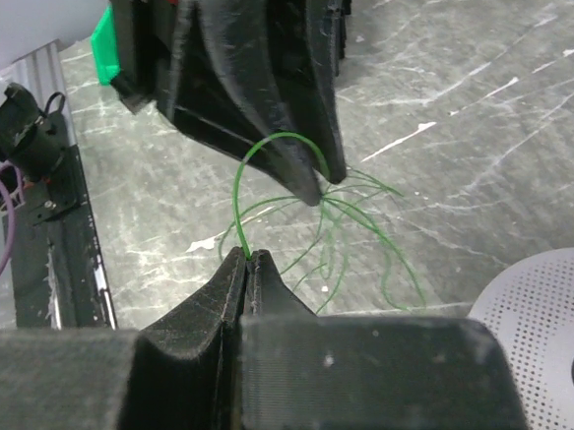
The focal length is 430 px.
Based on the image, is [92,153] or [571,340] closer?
[571,340]

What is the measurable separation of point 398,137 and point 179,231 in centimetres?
28.4

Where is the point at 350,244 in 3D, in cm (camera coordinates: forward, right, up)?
(45.9, 6.7, -3.1)

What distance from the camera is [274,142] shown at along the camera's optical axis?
0.574 feet

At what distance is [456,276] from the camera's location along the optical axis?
422 mm

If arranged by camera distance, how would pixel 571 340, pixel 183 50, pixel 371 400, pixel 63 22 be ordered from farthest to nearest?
pixel 63 22 > pixel 571 340 > pixel 183 50 > pixel 371 400

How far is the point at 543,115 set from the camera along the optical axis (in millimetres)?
483

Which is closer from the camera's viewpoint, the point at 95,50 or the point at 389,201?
the point at 389,201

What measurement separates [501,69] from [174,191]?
1.415 ft

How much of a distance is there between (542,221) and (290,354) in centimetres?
46.9

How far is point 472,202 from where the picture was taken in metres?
0.45

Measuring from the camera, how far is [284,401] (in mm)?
31

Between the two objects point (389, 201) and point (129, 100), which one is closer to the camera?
point (129, 100)

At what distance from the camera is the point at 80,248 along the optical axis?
530mm

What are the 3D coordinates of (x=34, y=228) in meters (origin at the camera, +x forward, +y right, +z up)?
(0.555, -0.338, -0.018)

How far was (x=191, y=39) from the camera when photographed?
136 mm

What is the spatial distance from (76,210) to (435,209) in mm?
452

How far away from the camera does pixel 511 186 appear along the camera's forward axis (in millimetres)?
452

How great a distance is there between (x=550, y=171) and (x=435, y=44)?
0.23 meters

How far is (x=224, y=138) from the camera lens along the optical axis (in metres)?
0.20

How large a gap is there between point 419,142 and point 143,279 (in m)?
0.36

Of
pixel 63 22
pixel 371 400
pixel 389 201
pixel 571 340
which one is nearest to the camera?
pixel 371 400

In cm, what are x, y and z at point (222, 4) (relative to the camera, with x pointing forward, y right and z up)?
(12.2, -1.9, 6.1)
